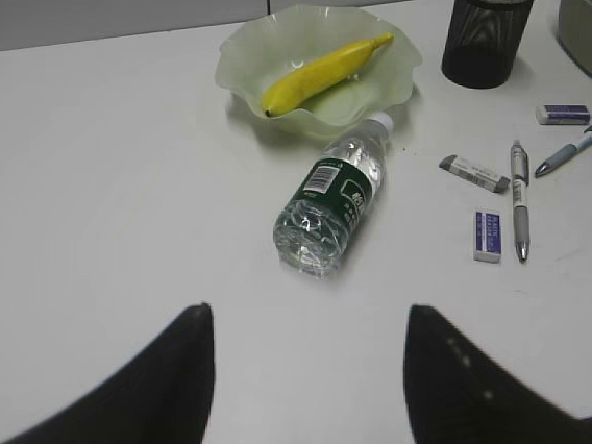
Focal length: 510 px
Checking: how far is the surface at <440, 360> from my camera right now?
(A) 5.7 inches
(B) 3.7 inches
B

Depth estimate for the surface at <115, 35>, please.
(A) 12.5 inches
(B) 54.0 inches
(C) 26.0 inches
C

Depth check: which is nearer the camera, the surface at <193, 433> or the surface at <33, 94>?
(A) the surface at <193, 433>
(B) the surface at <33, 94>
A

